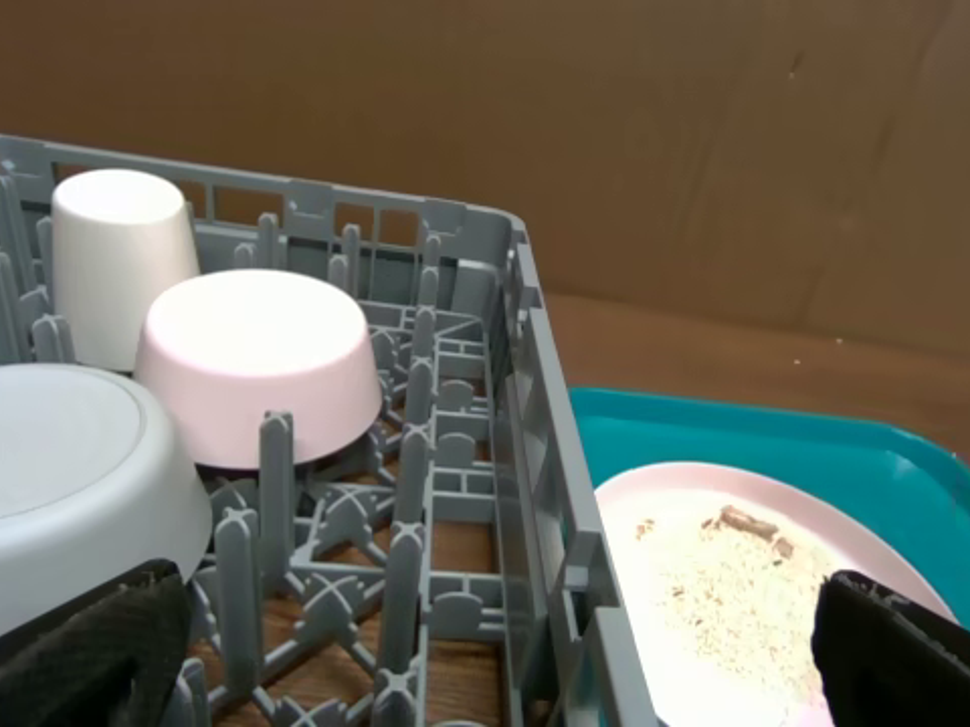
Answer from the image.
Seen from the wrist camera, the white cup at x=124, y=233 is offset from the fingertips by 7 inches left.
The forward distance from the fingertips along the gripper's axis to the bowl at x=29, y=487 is 4 inches.
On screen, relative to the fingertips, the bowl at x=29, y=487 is higher.
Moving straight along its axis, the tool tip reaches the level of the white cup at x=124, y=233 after 9 inches.
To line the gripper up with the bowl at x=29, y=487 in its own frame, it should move 6 inches left and 2 inches down.
